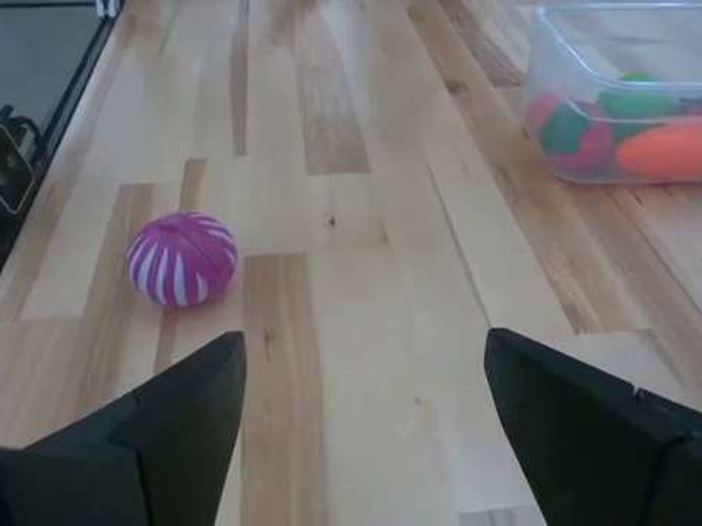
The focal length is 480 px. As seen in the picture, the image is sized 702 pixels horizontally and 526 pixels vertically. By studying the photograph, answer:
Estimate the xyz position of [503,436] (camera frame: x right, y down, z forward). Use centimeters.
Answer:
(7.0, 7.9, 22.1)

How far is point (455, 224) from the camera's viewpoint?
31.5 centimetres

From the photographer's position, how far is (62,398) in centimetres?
21.7

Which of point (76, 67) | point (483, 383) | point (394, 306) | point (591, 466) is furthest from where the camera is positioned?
point (76, 67)

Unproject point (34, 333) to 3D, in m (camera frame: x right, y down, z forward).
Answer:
(-0.167, 0.037, 0.239)

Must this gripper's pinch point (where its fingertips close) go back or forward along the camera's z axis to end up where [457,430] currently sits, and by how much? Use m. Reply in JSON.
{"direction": "forward", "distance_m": 0.112}

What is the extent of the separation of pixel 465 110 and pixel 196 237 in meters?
0.271

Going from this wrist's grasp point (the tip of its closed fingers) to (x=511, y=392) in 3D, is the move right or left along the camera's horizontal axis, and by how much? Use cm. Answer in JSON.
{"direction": "right", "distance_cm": 2.7}

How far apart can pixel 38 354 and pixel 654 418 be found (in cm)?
26.1

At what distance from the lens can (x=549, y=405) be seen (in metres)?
0.083

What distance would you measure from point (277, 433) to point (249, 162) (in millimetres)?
204

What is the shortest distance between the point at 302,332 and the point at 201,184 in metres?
0.142

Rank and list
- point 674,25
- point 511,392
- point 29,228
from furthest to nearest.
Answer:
point 674,25 → point 29,228 → point 511,392

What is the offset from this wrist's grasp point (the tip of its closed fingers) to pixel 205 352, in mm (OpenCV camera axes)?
(-32, -2, -19)

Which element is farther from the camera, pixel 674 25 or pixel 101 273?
pixel 674 25

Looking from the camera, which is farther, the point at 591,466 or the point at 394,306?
the point at 394,306

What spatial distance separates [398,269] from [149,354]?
14.6 centimetres

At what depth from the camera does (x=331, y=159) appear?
35.3cm

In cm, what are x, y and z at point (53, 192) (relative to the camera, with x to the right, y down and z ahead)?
(-20.4, -4.9, 31.2)

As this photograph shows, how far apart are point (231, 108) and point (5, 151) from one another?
0.564 ft

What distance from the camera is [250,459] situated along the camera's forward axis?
0.206m

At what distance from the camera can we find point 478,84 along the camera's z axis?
0.441 metres

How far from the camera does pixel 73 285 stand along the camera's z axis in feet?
0.859

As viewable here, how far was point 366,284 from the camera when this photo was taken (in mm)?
276

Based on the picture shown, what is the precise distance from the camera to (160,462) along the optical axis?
0.202 feet

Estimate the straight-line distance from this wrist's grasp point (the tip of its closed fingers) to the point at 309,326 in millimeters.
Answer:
148

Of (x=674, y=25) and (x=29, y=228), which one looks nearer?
(x=29, y=228)
